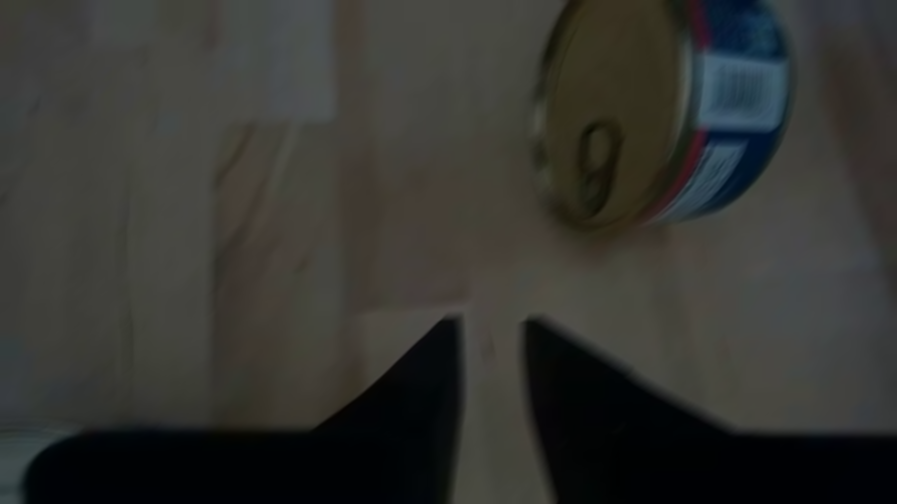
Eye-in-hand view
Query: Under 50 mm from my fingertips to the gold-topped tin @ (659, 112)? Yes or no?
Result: No
